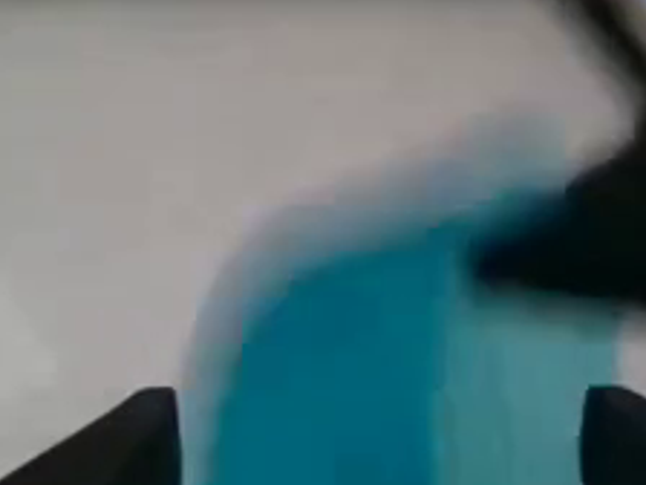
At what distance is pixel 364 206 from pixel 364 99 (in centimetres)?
8.4

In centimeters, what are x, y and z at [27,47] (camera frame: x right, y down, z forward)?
(-13.0, -8.5, 40.7)

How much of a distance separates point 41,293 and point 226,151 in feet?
0.431

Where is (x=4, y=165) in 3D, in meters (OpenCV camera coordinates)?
(-0.125, -0.030, 0.364)

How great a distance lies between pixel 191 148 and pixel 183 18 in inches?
3.42

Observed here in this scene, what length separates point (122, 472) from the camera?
0.082 metres

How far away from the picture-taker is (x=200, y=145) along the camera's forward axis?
17.11 inches

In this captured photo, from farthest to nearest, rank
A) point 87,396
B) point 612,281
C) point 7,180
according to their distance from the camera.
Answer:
point 7,180
point 87,396
point 612,281

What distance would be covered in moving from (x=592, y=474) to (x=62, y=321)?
0.265 meters

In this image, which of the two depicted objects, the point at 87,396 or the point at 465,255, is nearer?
the point at 465,255

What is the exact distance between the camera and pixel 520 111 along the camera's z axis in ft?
2.061

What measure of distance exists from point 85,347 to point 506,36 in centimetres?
44.7

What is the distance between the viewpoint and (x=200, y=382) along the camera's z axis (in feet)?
1.175

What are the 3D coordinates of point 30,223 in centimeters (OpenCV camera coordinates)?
(-11.2, -0.7, 35.5)

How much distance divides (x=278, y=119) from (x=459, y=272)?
30.1 centimetres

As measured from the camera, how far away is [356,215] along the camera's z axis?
1.535 feet

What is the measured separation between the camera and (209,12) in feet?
1.622

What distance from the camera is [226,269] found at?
399 millimetres

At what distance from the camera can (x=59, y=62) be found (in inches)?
16.24

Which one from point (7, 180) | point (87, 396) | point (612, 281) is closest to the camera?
point (612, 281)

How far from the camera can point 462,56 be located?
0.626 metres
